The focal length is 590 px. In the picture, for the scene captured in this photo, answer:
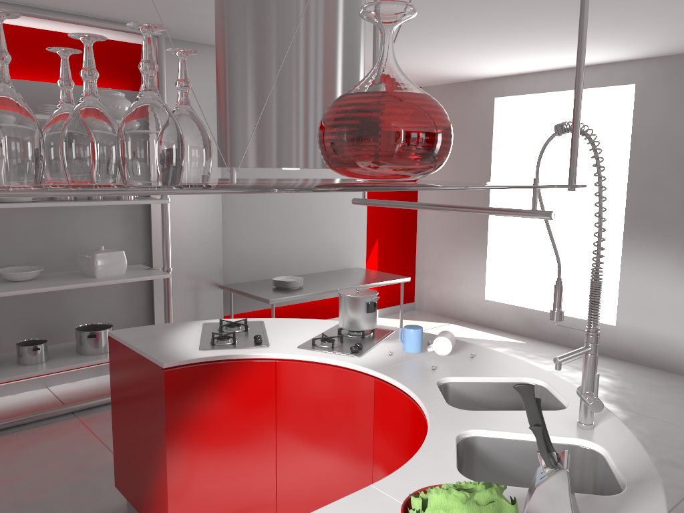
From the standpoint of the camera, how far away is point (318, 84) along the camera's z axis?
232cm

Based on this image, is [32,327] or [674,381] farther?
[674,381]

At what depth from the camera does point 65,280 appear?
12.4 feet

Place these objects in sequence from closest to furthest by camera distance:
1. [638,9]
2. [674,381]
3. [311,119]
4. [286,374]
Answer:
[311,119], [286,374], [638,9], [674,381]

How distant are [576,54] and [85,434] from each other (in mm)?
4577

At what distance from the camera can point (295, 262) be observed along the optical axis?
5.50m

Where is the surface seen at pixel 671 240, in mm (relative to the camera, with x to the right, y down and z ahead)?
(2719, -135, 4887)

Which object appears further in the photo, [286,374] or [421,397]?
[286,374]

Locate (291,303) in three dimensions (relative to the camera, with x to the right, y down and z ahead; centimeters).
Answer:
(-47, 44, 552)

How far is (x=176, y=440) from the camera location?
7.92ft

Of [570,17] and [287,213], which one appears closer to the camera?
[570,17]

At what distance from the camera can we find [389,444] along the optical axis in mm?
2242

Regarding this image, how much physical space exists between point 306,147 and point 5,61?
6.13 ft

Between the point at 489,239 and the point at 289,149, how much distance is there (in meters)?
4.34

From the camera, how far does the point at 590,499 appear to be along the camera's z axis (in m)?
1.41

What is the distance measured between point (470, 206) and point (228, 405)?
1.82 metres

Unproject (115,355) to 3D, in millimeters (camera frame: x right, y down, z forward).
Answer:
(-1052, 460, 2749)

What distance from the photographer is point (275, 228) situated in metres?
5.30

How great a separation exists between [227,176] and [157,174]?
451cm

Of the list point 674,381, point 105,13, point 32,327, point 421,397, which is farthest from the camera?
point 674,381

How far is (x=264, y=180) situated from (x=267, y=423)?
1.88 meters

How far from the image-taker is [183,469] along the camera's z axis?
2.45 metres

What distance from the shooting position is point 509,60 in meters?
5.10
